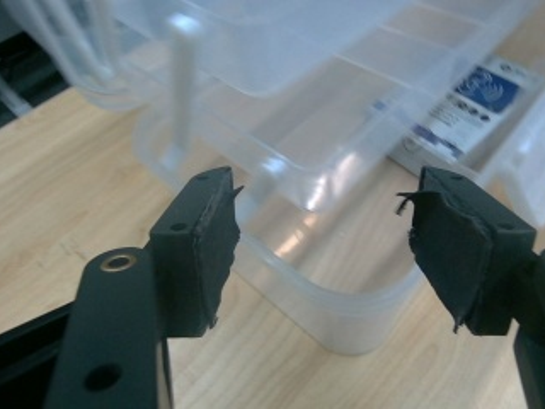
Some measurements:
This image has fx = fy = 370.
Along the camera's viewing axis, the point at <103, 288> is 2.7 inches out.
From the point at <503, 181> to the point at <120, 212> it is 11.5 inches.
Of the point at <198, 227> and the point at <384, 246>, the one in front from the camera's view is the point at <198, 227>.
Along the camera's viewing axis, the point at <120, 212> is 13.0 inches out.
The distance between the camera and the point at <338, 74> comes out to 15.1 inches.
